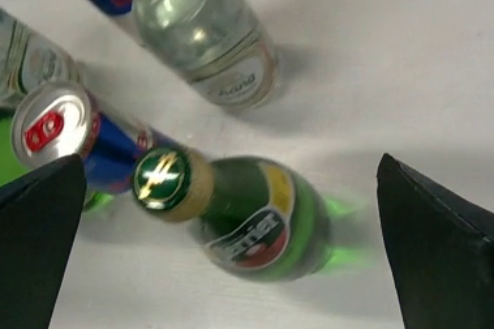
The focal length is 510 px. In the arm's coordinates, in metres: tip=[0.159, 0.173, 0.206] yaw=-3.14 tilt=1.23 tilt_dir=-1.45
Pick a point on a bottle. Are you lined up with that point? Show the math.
Bottle: at (197, 22)
Where the gripper would land if lowered vertically: (320, 223)
Offset right in the image ≈ -0.053 m
Offset up in the image ≈ 0.102 m
Image right, in the arm's axes = (cos(yaw), sin(yaw)) = (cos(-3.14), sin(-3.14)) = (-1.000, -0.002)
Image up, in the arm's axes = (-sin(yaw), cos(yaw)) = (0.002, -1.000)
Move = offset right × image right + offset up × image up = -0.053 × (-1.000, -0.002) + 0.102 × (0.002, -1.000) = (0.053, -0.102) m
New position = tip + move = (0.159, 0.173) + (0.053, -0.102) = (0.212, 0.071) m
Distance to move = √(0.053² + (-0.102)²) = 0.115 m
Lined up (within 0.02 m)? 0.115 ≥ 0.02, so no
